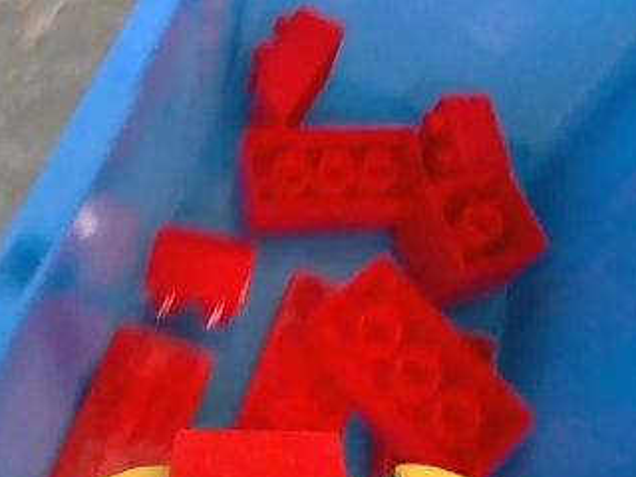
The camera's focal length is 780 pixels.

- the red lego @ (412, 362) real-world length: 6.7 cm
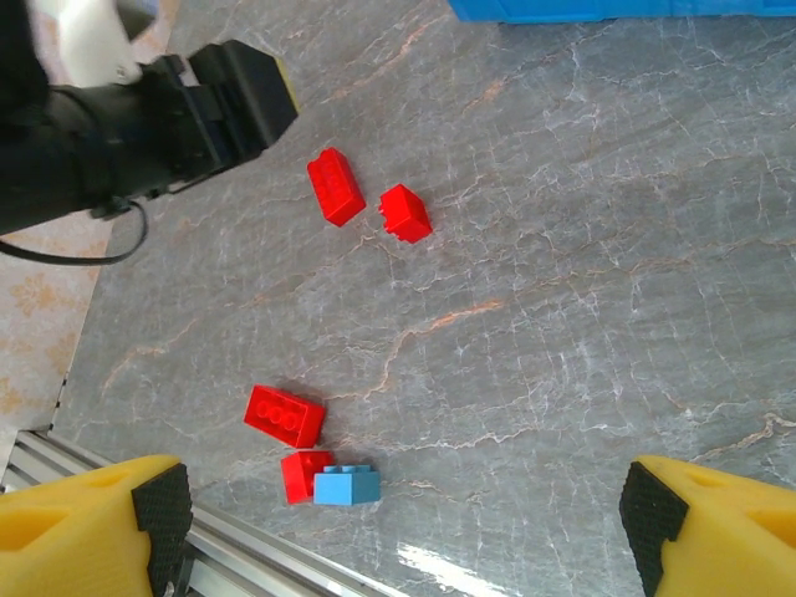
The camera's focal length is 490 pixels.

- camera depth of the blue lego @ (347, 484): 31.2 cm
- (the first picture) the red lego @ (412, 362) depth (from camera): 22.8 cm
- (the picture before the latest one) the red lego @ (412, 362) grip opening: 3.7 cm
